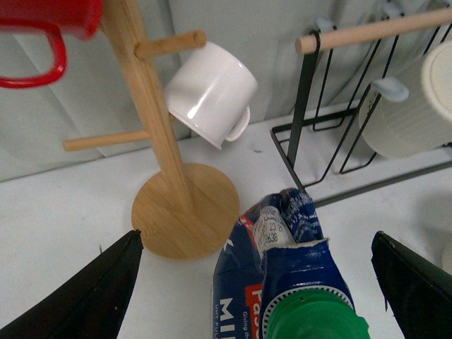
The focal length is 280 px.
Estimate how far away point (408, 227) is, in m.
0.32
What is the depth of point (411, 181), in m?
0.35
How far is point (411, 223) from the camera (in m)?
0.32
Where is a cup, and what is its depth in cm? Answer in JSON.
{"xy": [209, 93], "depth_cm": 22.2}
